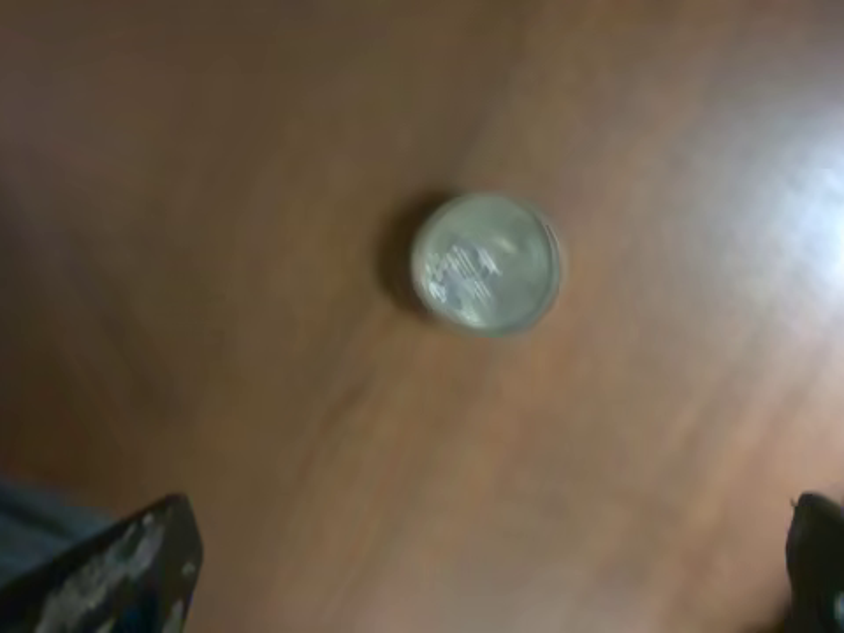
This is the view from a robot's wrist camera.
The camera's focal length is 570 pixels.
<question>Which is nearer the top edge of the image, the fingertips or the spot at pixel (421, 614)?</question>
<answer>the fingertips</answer>
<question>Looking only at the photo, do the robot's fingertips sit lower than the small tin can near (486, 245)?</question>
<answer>yes</answer>
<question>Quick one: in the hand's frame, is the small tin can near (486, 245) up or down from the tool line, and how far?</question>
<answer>down 20 mm</answer>
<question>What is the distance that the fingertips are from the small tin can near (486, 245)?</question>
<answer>218 mm</answer>
